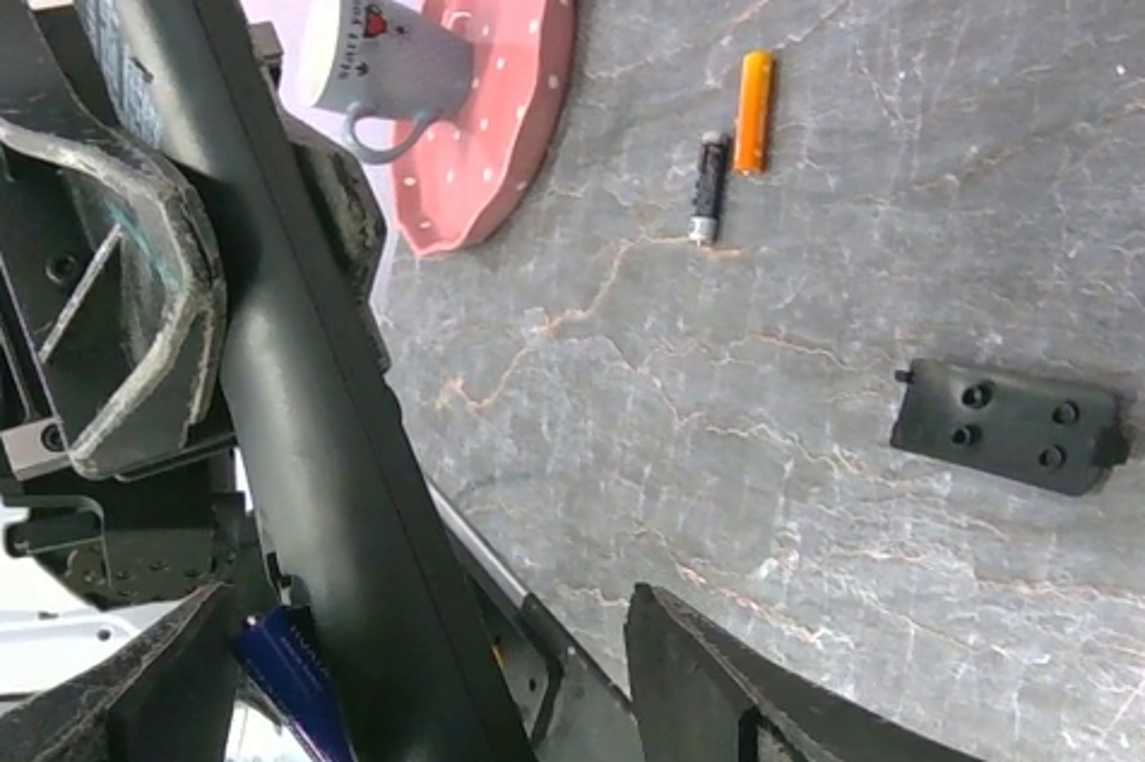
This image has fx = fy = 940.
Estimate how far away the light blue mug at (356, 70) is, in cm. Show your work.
True span ≈ 9.3 cm
Endpoints: (304, 44), (451, 117)
Span in the image = √((451 − 304)² + (117 − 44)²) = 164 px
Distance from the camera = focal length × true span / span in the image = 940 × 9.3 / 164 = 53.3 cm
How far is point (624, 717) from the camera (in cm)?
39.1
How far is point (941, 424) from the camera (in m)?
0.265
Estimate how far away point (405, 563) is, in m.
0.120
